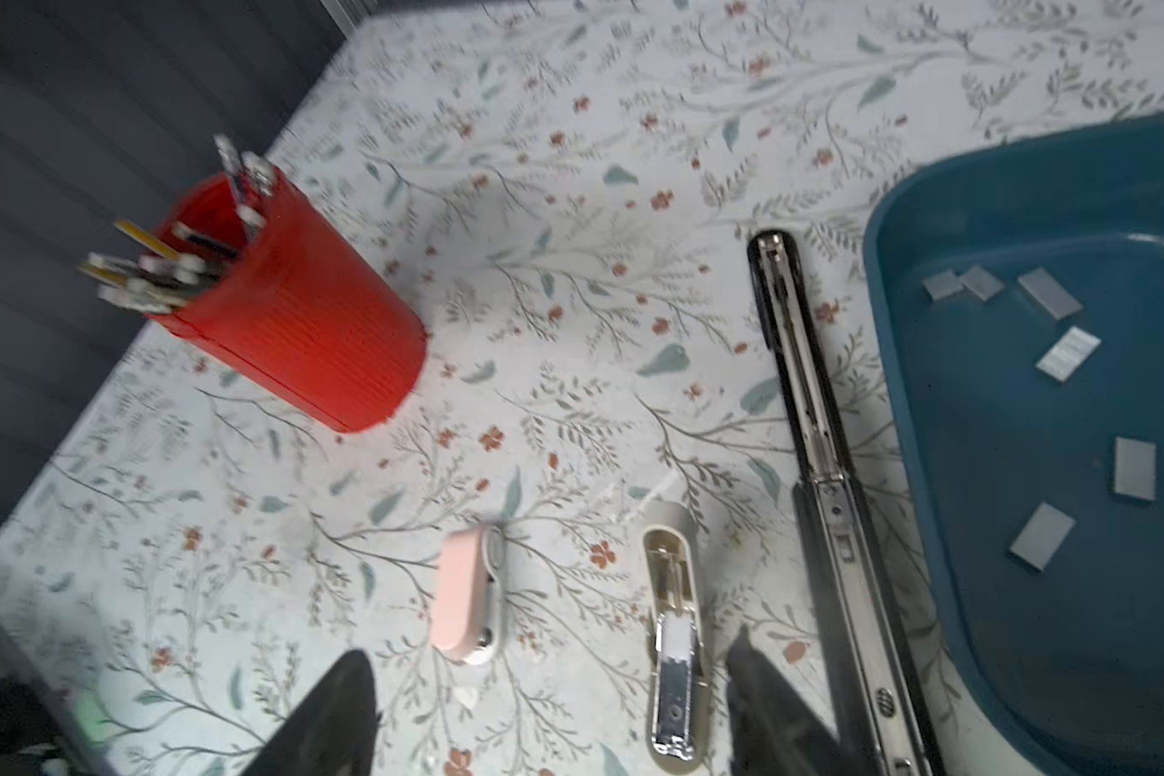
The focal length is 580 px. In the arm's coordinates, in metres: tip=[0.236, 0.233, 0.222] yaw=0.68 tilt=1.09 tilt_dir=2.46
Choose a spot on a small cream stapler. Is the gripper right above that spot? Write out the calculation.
Small cream stapler: pixel (672, 652)
Spot straight below the gripper: (722, 732)
Gap right in the image ~ -0.015 m
Gap up in the image ~ 0.029 m
Image right, in the arm's axes = (cos(yaw), sin(yaw)) = (cos(0.68), sin(0.68)) = (0.778, 0.629)
Image up, in the arm's axes = (-sin(yaw), cos(yaw)) = (-0.629, 0.778)
Move = gap right * image right + gap up * image up = -0.015 * (0.778, 0.629) + 0.029 * (-0.629, 0.778) = (-0.030, 0.013) m
Goal = tip + move = (0.236, 0.233) + (-0.030, 0.013) = (0.206, 0.246) m
Distance to move = sqrt((-0.030)**2 + 0.013**2) = 0.033 m
Lined up (within 0.02 m)? 0.033 >= 0.02, so no
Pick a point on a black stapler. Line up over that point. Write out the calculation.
Black stapler: pixel (803, 385)
Spot straight below the gripper: (722, 732)
Gap right in the image ~ 0.066 m
Gap up in the image ~ 0.138 m
Image right, in the arm's axes = (cos(yaw), sin(yaw)) = (cos(0.68), sin(0.68)) = (0.778, 0.629)
Image up, in the arm's axes = (-sin(yaw), cos(yaw)) = (-0.629, 0.778)
Move = gap right * image right + gap up * image up = 0.066 * (0.778, 0.629) + 0.138 * (-0.629, 0.778) = (-0.035, 0.149) m
Goal = tip + move = (0.236, 0.233) + (-0.035, 0.149) = (0.201, 0.382) m
Distance to move = sqrt((-0.035)**2 + 0.149**2) = 0.153 m
Lined up already (within 0.02 m)? 0.153 >= 0.02, so no
